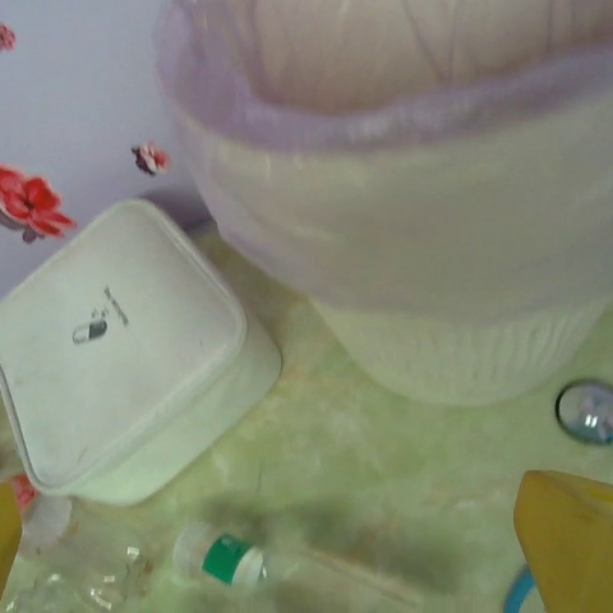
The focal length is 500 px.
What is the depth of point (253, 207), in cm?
18.5
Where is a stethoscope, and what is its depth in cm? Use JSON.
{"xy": [591, 411], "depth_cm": 35.8}
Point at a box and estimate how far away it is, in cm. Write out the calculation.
Position in the image: (119, 358)
Edge pixels: (18, 448), (219, 276)
Size in pixels = √((219 − 18)² + (448 − 276)²) = 265 px
Real size ≈ 22.9 cm
Distance = focal length × real size / size in pixels = 500 × 22.9 / 265 = 43.2 cm
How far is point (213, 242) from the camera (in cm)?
59.0
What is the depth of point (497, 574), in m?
0.336
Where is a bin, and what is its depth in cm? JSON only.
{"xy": [419, 256], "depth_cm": 17.0}
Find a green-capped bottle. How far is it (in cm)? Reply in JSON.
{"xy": [227, 558], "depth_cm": 36.0}
